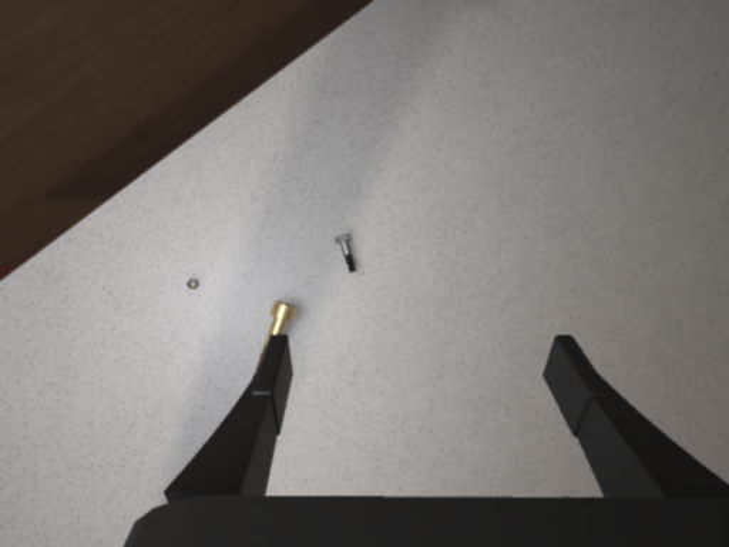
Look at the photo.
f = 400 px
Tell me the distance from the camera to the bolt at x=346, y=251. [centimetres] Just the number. 41.5
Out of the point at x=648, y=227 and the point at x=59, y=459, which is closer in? point at x=59, y=459
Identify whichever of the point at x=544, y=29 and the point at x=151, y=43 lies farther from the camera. point at x=151, y=43
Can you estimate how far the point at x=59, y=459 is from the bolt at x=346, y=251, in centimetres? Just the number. 35.0
